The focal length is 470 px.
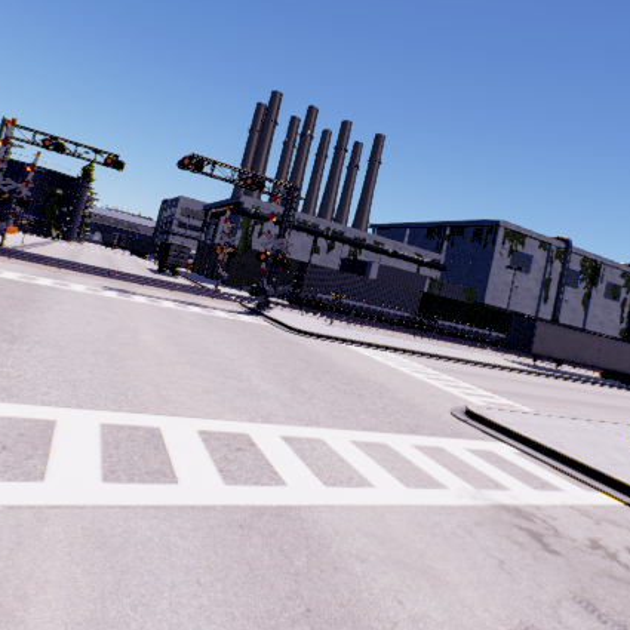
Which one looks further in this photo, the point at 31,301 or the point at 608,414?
the point at 608,414

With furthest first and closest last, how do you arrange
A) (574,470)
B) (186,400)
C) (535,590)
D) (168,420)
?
1. (574,470)
2. (186,400)
3. (168,420)
4. (535,590)

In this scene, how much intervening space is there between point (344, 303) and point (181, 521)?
3750 centimetres

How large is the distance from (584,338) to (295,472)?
38.4 metres

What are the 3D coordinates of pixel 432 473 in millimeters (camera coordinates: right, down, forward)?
(1982, 2599, 8318)

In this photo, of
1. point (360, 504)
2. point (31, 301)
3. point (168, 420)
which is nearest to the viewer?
point (360, 504)

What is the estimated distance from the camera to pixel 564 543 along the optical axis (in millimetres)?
6750

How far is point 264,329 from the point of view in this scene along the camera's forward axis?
915 inches

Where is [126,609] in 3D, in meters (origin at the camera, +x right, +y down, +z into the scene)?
(-1.37, 2.13, 3.87)

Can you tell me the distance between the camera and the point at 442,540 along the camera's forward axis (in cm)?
606

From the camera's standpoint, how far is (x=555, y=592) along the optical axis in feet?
17.9

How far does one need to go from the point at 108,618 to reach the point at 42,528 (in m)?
1.30

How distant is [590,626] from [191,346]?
11918 mm

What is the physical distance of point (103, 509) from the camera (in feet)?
16.7

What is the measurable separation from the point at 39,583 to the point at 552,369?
133 ft

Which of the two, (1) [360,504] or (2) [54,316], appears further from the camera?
(2) [54,316]

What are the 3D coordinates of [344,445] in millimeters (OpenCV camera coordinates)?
(542, 2241, 8749)

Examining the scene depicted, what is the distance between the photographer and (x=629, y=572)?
631 centimetres

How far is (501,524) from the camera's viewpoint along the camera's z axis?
272 inches

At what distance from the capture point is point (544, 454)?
11.0 metres

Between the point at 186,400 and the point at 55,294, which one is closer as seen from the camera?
the point at 186,400

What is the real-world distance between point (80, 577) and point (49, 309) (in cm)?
1344

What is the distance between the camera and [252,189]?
31.9 m
